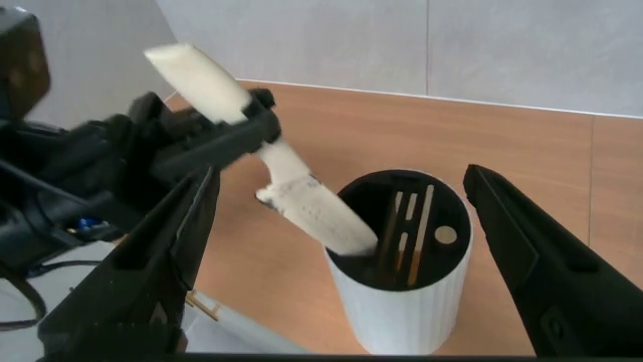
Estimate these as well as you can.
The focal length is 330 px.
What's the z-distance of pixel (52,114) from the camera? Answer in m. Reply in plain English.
Seen from the camera, pixel (52,114) lies at a depth of 0.794 m.
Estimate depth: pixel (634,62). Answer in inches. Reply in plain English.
From the viewpoint of this photo, pixel (634,62) is 21.0 in away.
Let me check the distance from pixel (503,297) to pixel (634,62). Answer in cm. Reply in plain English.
The straight-line distance between pixel (503,297) and pixel (634,62) is 44.9 cm.
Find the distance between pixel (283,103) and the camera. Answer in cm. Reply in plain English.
The distance between the lens and pixel (283,103) is 94.6 cm.
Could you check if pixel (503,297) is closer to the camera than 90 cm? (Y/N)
Y.
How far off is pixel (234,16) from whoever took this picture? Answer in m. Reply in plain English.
The range from the camera to pixel (234,16) is 0.856 m.
